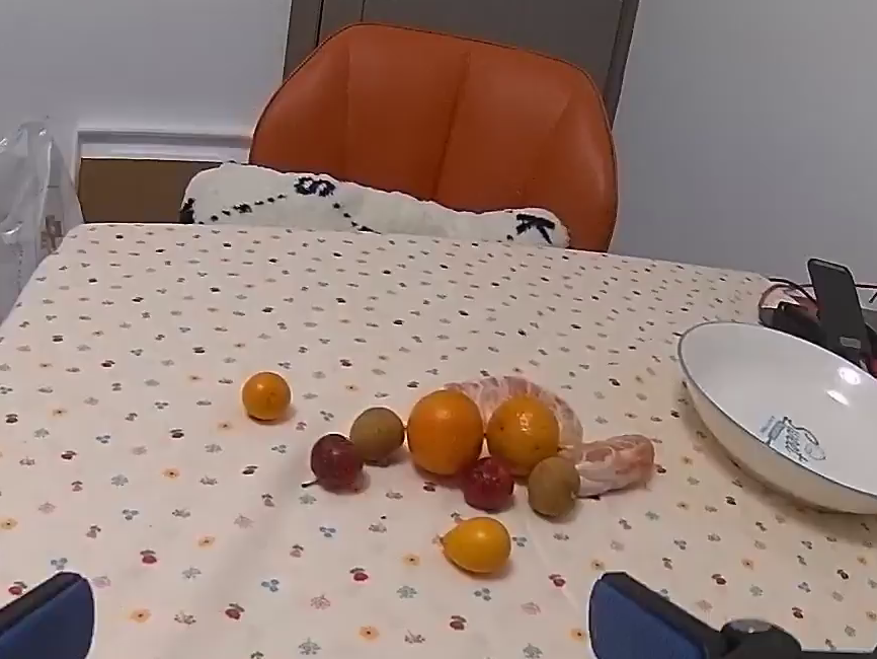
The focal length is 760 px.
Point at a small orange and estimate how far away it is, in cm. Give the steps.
Location: (447, 424)
Edge pixels: (444, 390), (444, 477)
Size in the image = 477 − 390 = 87 px
Physical size ≈ 4.2 cm
Distance from the camera = focal length × physical size ÷ size in the image = 760 × 4.2 ÷ 87 = 36.7 cm
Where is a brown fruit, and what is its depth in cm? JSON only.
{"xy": [554, 480], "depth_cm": 35.6}
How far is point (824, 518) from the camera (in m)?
0.387
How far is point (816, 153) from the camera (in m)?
1.176
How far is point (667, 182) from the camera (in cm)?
166.4
